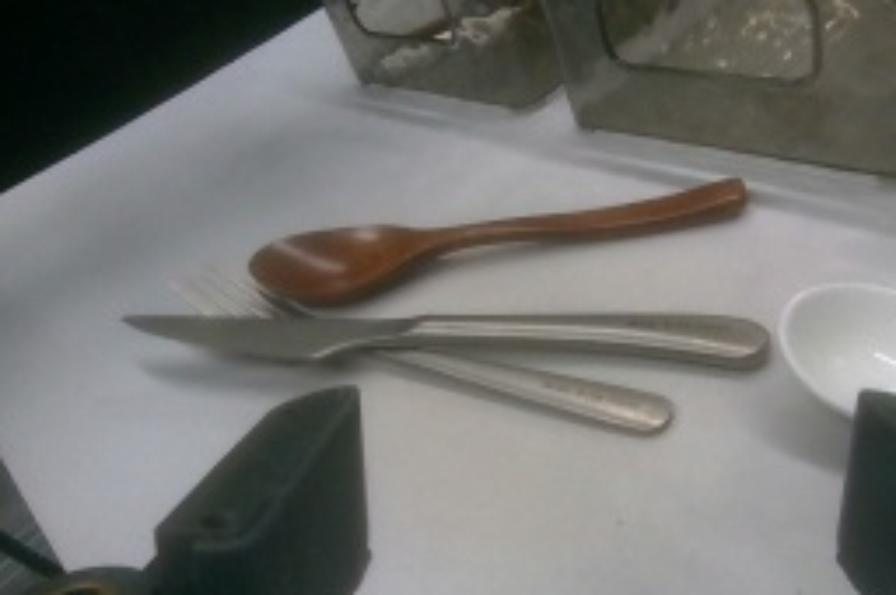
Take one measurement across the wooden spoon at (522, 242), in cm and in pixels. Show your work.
Physical size ~ 17.2 cm
Endpoints: (254, 276), (733, 216)
Apparent size = sqrt((733 - 254)**2 + (276 - 216)**2) = 483 px
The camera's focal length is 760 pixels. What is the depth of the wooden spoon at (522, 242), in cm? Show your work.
Depth = focal length * physical size / apparent size = 760 * 17.2 / 483 = 27.1 cm
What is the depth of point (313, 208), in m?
0.346
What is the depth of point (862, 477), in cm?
9.4
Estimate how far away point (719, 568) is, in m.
0.170
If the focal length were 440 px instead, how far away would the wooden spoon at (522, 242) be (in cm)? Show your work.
Depth = focal length * physical size / apparent size = 440 * 17.2 / 483 = 15.7 cm
